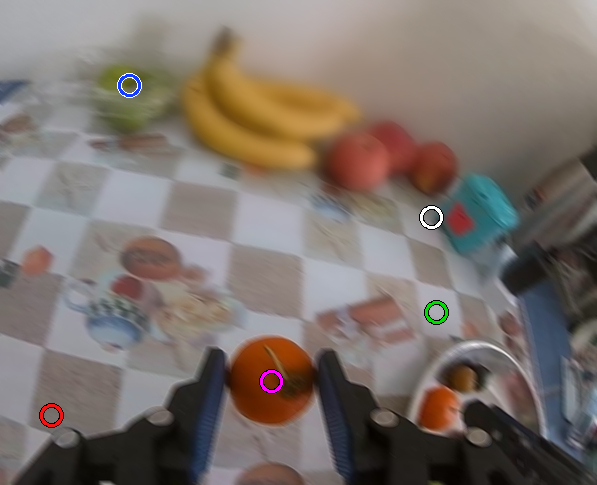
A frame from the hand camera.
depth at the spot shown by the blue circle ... 13 inches
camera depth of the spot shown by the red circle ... 6 inches
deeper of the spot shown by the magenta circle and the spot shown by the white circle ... The spot shown by the white circle
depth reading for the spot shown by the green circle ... 13 inches
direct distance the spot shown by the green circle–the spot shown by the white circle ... 6 inches
